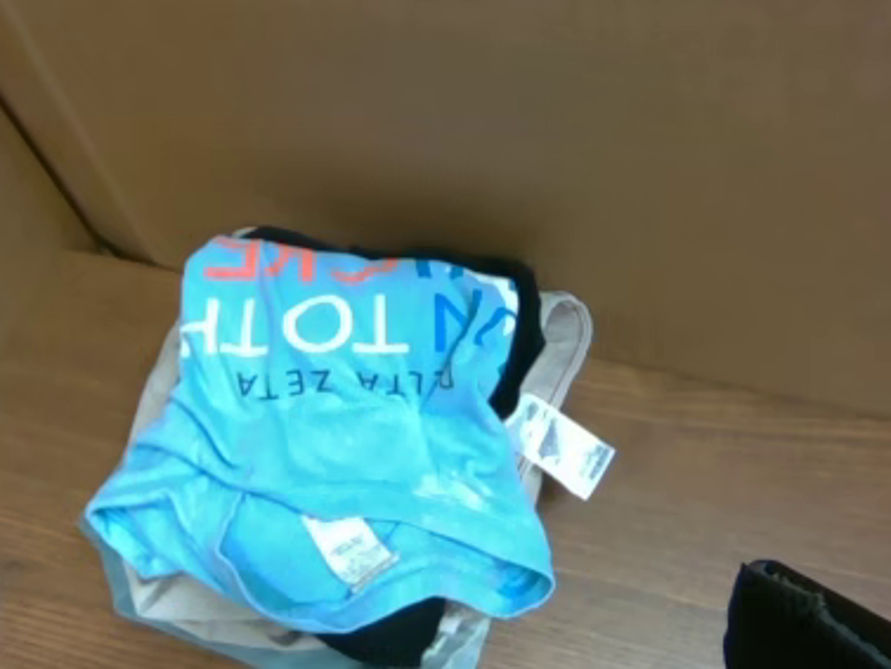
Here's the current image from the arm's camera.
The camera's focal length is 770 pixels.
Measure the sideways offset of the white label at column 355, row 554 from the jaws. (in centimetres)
For the white label at column 355, row 554: 0.5 centimetres to the left.
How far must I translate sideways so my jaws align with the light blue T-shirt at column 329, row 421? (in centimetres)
Maybe 1.9 centimetres to the left.
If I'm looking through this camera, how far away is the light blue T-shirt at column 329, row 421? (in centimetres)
About 41.0 centimetres.
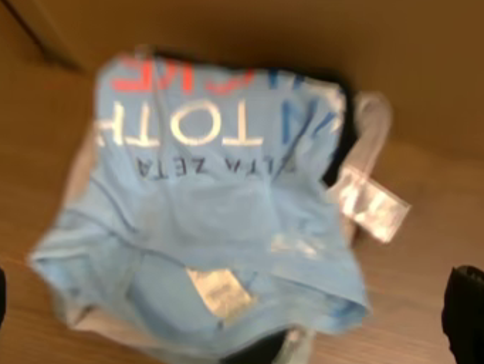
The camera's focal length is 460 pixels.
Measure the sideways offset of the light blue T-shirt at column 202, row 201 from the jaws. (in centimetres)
For the light blue T-shirt at column 202, row 201: 1.8 centimetres to the left.
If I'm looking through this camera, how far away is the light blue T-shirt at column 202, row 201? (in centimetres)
About 33.5 centimetres.
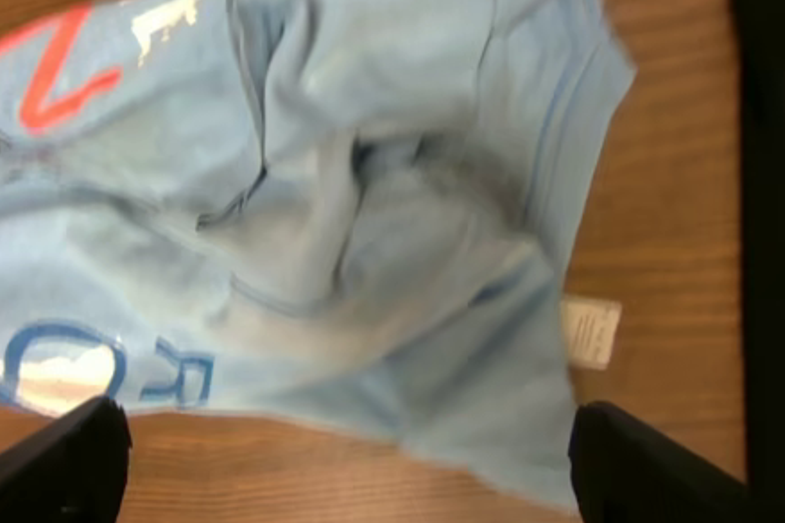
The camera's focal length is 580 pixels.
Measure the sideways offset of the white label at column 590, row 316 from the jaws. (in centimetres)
For the white label at column 590, row 316: 9.7 centimetres to the right.
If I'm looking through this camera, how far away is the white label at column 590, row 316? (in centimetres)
About 23.2 centimetres.
